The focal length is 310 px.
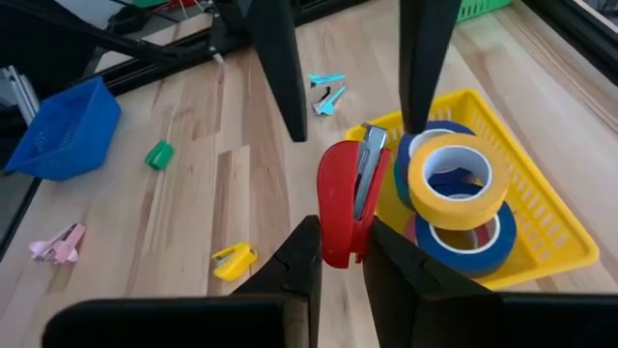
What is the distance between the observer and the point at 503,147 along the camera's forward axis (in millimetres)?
226

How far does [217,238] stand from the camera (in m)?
0.323

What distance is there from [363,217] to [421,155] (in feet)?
0.423

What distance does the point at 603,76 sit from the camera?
0.287 metres

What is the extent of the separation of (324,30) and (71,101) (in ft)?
1.424

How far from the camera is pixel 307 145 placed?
35.5 cm

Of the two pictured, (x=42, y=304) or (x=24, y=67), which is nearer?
(x=42, y=304)

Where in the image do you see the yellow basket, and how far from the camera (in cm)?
(541,227), 20.6 cm

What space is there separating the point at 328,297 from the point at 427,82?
210 mm

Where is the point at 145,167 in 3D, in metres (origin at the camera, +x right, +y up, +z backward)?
(-0.229, 0.010, -0.424)

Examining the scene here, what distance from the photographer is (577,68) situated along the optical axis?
0.300m

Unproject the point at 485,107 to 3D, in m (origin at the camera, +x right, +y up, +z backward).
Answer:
(0.132, 0.052, -0.240)

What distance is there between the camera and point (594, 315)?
3.6 cm

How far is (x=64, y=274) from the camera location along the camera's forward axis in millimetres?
363

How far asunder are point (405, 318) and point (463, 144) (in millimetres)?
171

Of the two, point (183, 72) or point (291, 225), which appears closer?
point (291, 225)

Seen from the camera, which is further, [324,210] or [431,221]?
[431,221]

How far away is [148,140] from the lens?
0.457m
